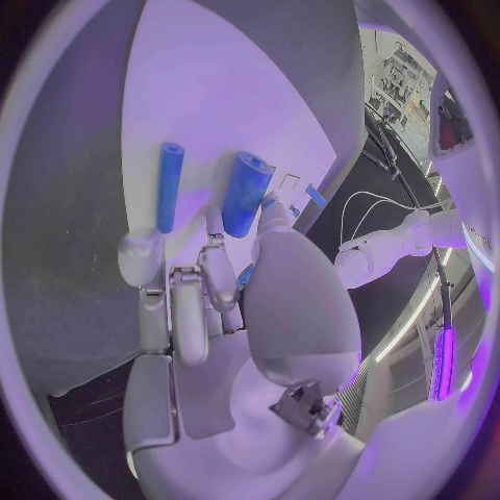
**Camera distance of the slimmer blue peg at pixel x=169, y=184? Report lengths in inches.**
Around 2.9 in.

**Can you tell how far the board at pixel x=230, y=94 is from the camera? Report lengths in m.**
Around 0.071 m.

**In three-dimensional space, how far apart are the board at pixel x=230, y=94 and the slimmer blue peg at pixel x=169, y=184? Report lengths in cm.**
Around 6.2 cm.

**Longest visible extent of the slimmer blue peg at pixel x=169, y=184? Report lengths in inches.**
Around 2.0 in.

